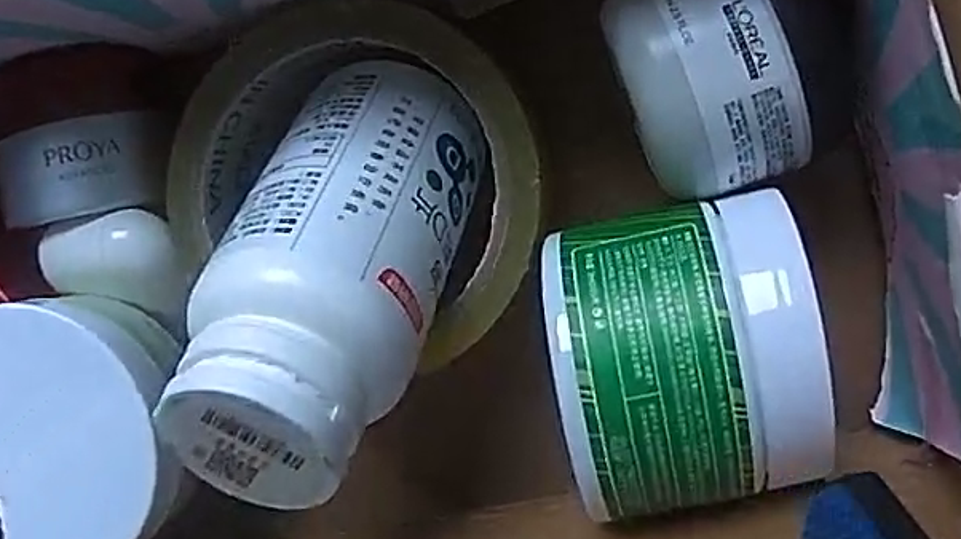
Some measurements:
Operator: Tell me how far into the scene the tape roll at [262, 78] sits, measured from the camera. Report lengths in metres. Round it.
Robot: 0.24 m
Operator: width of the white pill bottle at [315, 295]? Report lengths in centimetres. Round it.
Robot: 5 cm
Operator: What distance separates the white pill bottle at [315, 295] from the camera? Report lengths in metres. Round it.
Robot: 0.18 m
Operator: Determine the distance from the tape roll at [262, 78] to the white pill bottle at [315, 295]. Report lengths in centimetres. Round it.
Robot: 7 cm
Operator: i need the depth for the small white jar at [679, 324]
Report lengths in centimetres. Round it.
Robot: 18 cm
